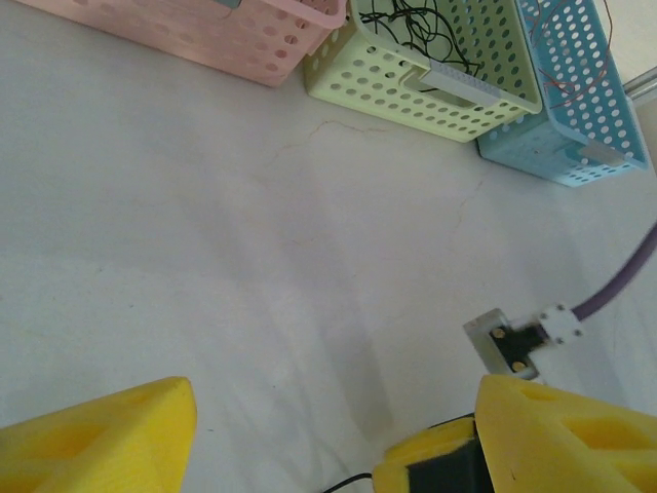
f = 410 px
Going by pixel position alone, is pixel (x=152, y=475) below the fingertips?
yes
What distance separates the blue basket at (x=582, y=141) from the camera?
38.1 cm
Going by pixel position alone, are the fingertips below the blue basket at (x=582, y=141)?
yes
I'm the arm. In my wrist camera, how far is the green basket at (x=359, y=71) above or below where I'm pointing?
up: 6.0 cm
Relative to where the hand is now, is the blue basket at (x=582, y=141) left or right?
right
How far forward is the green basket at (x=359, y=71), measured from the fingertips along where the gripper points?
25.0 cm
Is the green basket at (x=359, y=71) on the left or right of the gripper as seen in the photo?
right
